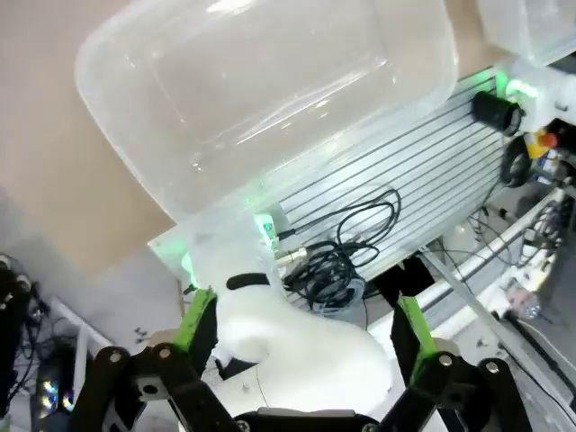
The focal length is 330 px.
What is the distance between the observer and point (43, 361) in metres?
1.517

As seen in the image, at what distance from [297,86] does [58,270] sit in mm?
1528

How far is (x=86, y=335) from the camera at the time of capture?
1516mm

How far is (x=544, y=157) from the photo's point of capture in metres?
0.786

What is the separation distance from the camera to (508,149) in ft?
2.463

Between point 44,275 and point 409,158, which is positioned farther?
point 44,275

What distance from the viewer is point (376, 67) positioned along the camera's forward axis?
1.218 ft

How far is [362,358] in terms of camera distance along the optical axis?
324mm

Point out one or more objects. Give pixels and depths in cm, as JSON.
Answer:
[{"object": "basket", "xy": [270, 89], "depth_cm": 34.7}]

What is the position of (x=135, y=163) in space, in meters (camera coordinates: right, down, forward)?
(-0.127, -0.048, 0.250)

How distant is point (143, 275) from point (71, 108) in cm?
134.9

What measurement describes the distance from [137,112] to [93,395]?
0.306m

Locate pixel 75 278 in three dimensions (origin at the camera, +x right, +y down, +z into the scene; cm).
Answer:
(-105.4, 28.6, 136.2)

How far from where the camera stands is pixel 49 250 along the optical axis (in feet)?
4.067

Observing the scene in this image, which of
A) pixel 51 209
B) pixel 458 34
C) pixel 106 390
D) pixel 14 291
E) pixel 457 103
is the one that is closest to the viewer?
pixel 106 390

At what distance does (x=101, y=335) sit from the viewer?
1.571 m

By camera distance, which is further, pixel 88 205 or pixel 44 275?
pixel 44 275

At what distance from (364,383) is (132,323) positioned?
1.667 meters
